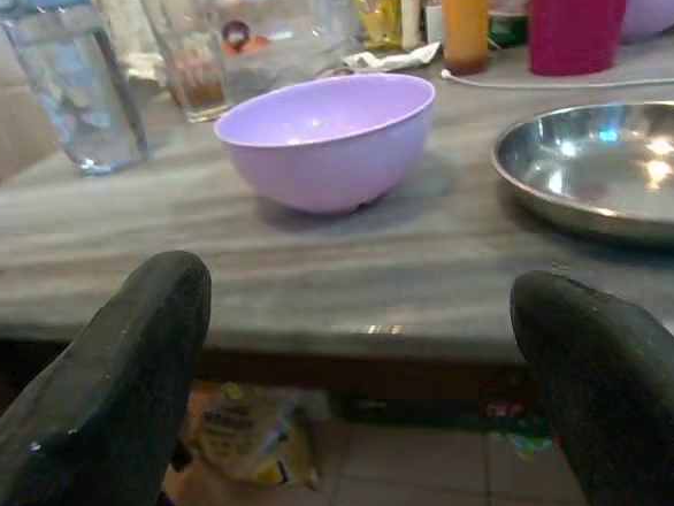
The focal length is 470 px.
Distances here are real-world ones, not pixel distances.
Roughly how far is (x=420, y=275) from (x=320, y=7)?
0.604 metres

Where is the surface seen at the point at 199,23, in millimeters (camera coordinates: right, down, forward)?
(-149, -249, 504)

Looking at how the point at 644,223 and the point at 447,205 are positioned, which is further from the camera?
the point at 447,205

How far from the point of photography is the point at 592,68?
0.465 meters

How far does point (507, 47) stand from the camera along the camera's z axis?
615mm

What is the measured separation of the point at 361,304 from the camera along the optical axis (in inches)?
8.84

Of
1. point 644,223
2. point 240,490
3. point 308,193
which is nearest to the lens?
point 644,223

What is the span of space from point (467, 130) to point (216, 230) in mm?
218

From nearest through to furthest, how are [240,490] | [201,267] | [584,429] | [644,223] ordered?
[584,429] < [201,267] < [644,223] < [240,490]

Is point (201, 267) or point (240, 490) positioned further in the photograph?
point (240, 490)

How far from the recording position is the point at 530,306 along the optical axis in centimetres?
9.1

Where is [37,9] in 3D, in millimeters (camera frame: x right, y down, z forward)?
(-242, -197, 374)

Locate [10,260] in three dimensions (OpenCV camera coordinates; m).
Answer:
(-0.230, 0.005, 0.327)

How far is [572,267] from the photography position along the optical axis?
21.8cm

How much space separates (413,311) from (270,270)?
87mm

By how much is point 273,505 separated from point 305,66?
76.0 centimetres

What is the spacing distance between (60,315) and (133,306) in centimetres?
22.7

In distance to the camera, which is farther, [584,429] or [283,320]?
[283,320]

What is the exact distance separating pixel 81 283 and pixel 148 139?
0.941ft

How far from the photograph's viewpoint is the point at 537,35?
18.63 inches

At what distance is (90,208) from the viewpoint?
1.257ft

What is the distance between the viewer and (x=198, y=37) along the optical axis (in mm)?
510

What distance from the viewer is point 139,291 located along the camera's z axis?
0.076 m
